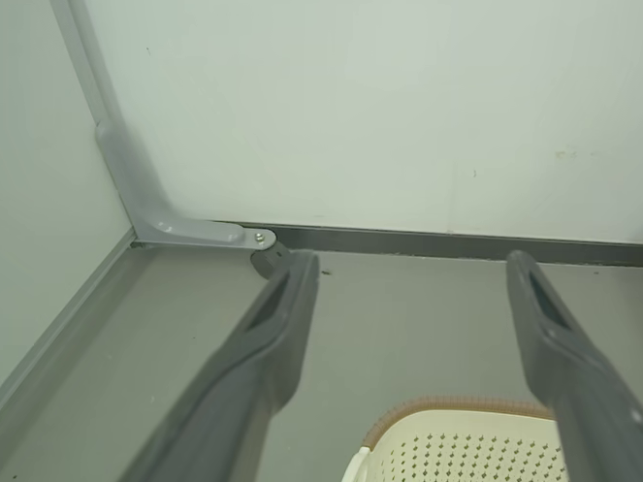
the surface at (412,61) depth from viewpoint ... 610 millimeters
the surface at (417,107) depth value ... 650 millimeters
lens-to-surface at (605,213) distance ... 705 millimeters
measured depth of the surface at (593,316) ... 685 millimeters
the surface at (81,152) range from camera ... 689 millimeters
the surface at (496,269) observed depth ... 781 millimeters
